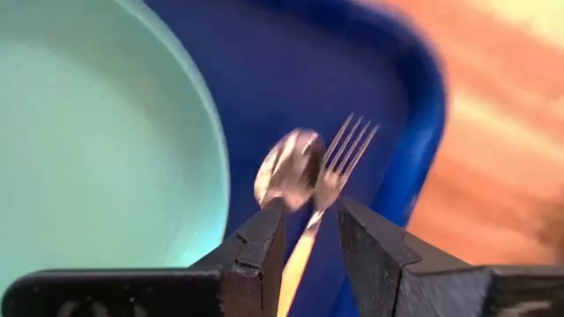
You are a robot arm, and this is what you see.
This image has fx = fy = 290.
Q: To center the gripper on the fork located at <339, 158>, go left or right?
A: My answer: right.
